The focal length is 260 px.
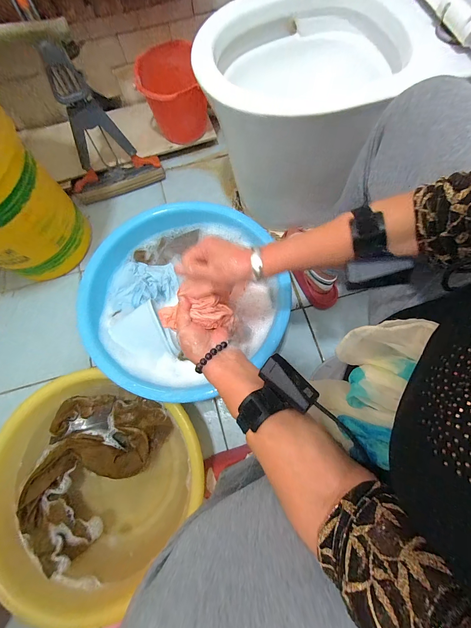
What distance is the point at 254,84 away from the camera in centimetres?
61.6

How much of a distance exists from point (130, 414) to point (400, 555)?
21.09 inches

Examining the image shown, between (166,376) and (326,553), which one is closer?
(326,553)

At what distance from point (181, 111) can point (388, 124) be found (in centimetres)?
69.4

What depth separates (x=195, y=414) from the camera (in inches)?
26.02

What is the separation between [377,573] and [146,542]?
540 millimetres

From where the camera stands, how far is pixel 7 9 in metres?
0.57

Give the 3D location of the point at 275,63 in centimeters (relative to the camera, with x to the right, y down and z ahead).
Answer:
(9.2, -57.6, 60.2)

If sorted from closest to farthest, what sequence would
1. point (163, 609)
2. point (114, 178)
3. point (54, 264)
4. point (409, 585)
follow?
point (409, 585) → point (163, 609) → point (54, 264) → point (114, 178)

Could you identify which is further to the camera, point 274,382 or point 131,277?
point 131,277

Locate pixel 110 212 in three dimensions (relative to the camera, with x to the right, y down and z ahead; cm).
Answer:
(-40.7, -33.1, 85.2)

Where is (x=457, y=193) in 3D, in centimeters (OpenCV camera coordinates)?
(21.1, -11.5, 24.9)

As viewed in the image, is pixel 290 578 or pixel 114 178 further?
pixel 114 178

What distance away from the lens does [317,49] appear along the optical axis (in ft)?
1.96

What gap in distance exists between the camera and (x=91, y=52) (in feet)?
2.50

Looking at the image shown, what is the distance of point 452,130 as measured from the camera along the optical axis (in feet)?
1.02

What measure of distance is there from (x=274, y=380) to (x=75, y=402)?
500 millimetres

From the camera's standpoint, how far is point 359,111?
43.4cm

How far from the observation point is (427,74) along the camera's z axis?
1.629 feet

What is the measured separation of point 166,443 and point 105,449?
13.8cm

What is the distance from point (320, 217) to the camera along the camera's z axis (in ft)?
2.38

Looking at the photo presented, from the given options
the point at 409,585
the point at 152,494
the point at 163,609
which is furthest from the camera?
the point at 152,494

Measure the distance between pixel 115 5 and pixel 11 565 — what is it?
1206 millimetres
